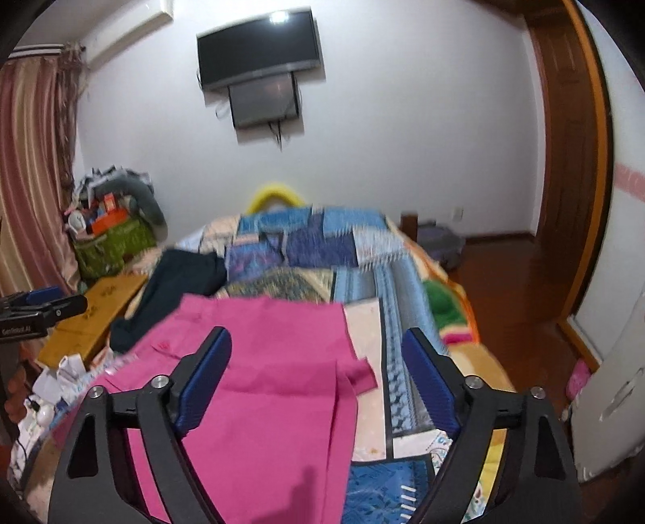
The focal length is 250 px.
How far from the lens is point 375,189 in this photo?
1.527 meters

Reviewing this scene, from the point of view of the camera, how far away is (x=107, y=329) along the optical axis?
557 millimetres

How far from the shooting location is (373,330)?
15.24 inches

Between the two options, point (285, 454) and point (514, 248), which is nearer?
point (285, 454)

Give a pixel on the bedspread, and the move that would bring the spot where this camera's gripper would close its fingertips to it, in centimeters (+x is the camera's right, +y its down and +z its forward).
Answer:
(306, 238), offset (-2.5, -12.2, 59.6)

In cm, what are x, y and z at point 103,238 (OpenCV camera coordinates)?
(-138.7, -19.5, 118.4)

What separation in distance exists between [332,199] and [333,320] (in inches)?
49.55

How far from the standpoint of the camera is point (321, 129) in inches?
52.87

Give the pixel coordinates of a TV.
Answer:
(258,44)

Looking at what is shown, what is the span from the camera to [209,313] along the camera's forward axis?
41.9 centimetres

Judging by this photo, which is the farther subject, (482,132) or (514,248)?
(514,248)

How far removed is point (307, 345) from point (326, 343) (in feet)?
0.098

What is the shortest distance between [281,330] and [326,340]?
3.13 inches

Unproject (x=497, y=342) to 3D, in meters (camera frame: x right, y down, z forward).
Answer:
(0.867, 0.355, 0.910)

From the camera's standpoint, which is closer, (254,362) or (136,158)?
(254,362)

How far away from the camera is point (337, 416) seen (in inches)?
9.51

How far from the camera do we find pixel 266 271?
1.906ft

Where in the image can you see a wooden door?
(569, 141)

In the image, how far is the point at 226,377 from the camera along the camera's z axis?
0.937 ft

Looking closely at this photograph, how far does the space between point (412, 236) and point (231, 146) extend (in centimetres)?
120.6
